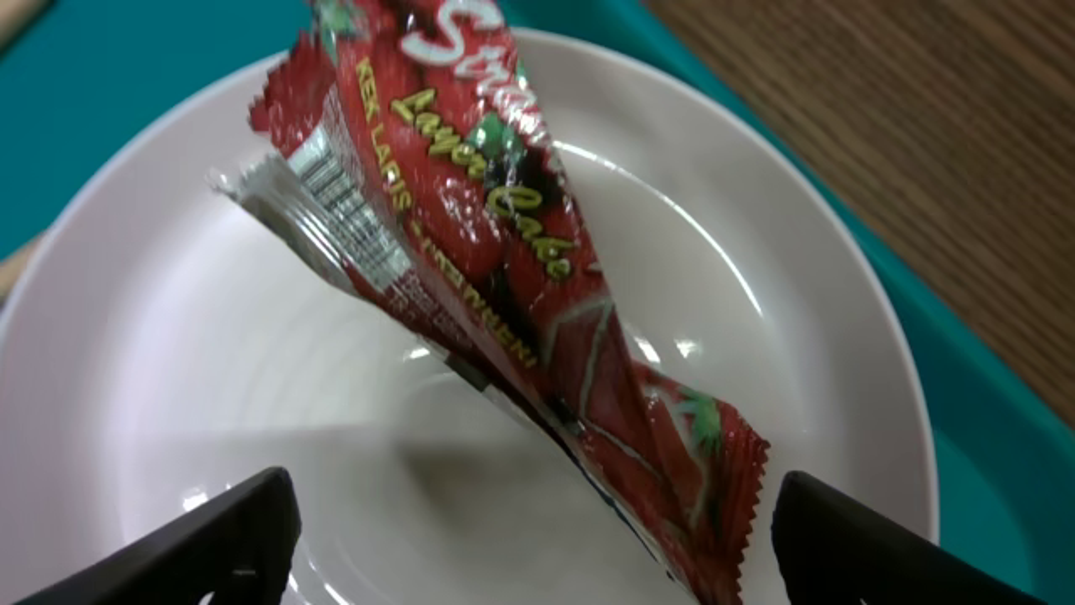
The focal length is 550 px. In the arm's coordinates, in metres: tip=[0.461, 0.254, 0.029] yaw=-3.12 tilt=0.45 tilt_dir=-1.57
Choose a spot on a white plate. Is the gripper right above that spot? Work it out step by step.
White plate: at (204, 370)
Going straight down, the gripper lands at: (531, 456)
Gap right in the picture ≈ -0.073 m
Gap up in the picture ≈ 0.020 m
Picture right, in the arm's axes = (cos(yaw), sin(yaw)) = (cos(-3.12), sin(-3.12)) = (-1.000, -0.022)
Picture up, in the arm's axes = (-sin(yaw), cos(yaw)) = (0.022, -1.000)
Move = gap right × picture right + gap up × picture up = -0.073 × (-1.000, -0.022) + 0.020 × (0.022, -1.000) = (0.073, -0.018) m
Target = tip + move = (0.461, 0.254) + (0.073, -0.018) = (0.534, 0.236) m
Distance to move = √(0.073² + (-0.018)²) = 0.075 m
Lined up (within 0.02 m)? 0.075 ≥ 0.02, so no
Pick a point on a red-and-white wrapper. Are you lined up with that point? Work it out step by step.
Red-and-white wrapper: at (503, 252)
Going straight down, the gripper lands at: (531, 456)
Gap right in the picture ≈ -0.005 m
Gap up in the picture ≈ 0.042 m
Picture right, in the arm's axes = (cos(yaw), sin(yaw)) = (cos(-3.12), sin(-3.12)) = (-1.000, -0.022)
Picture up, in the arm's axes = (-sin(yaw), cos(yaw)) = (0.022, -1.000)
Move = gap right × picture right + gap up × picture up = -0.005 × (-1.000, -0.022) + 0.042 × (0.022, -1.000) = (0.006, -0.042) m
Target = tip + move = (0.461, 0.254) + (0.006, -0.042) = (0.467, 0.212) m
Distance to move = √(0.006² + (-0.042)²) = 0.042 m
Lined up (within 0.02 m)? 0.042 ≥ 0.02, so no
